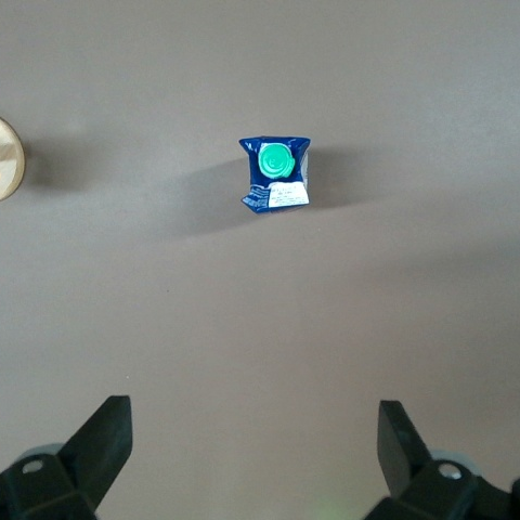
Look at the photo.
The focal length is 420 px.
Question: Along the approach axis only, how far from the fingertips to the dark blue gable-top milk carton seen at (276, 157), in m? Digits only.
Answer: 0.242

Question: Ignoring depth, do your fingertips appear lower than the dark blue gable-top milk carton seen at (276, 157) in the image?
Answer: yes

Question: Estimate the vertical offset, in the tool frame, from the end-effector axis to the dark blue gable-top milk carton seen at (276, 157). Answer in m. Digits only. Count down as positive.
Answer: -0.142

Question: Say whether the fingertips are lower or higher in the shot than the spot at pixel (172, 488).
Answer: higher

